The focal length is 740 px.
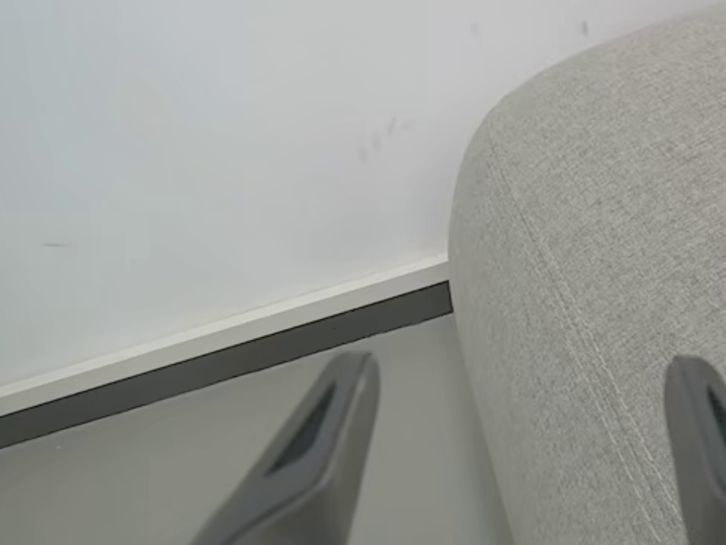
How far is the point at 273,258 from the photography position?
71.1 cm

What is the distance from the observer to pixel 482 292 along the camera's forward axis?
1.078ft

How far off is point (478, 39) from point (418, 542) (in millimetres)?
407

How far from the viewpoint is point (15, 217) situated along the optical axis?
26.37 inches

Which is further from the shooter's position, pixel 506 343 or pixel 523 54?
pixel 523 54

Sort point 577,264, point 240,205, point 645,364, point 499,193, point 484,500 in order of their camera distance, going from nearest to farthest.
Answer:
point 645,364
point 577,264
point 499,193
point 484,500
point 240,205

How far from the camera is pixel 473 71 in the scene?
2.035ft

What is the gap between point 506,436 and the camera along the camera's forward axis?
28.3cm

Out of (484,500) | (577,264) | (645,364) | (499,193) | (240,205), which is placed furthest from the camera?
(240,205)

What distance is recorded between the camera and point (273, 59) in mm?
608

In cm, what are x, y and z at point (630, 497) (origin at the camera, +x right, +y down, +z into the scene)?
(7.5, 6.4, 19.5)

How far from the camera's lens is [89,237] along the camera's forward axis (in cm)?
68.5

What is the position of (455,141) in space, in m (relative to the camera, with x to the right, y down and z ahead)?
(0.081, -0.115, 0.651)

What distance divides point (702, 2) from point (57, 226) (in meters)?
0.57

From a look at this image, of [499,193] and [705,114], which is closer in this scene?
[705,114]

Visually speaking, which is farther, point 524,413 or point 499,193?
point 499,193

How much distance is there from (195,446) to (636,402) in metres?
0.59

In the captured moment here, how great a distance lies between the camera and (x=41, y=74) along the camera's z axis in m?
0.60

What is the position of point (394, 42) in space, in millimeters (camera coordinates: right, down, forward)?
(27, -181, 603)

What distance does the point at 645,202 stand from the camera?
256mm

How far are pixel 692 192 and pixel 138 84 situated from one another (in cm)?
47.5

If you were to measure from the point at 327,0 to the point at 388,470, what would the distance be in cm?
38.0

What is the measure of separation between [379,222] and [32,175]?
10.81 inches
